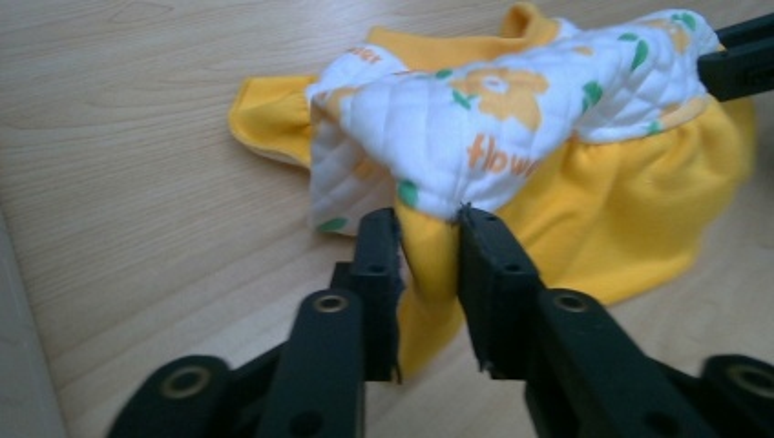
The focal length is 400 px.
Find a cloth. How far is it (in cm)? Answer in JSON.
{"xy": [557, 125], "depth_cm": 10.5}
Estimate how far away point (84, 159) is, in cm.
16.5
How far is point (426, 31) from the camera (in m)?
0.24
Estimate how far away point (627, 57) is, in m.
0.13
